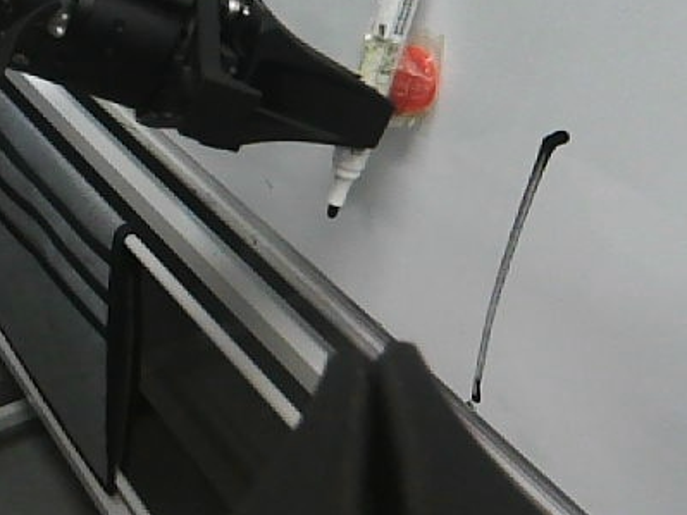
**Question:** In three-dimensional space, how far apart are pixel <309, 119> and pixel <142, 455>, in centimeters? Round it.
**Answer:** The distance is about 51 centimeters.

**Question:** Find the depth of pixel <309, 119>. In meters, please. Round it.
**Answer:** It's about 0.31 meters away.

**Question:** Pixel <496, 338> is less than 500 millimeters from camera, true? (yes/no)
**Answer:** yes

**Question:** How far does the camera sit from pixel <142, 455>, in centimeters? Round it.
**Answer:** Pixel <142, 455> sits about 75 centimeters away.

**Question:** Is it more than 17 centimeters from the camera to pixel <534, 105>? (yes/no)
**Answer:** yes

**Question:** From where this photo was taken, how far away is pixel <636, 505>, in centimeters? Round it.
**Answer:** 32 centimeters, roughly.

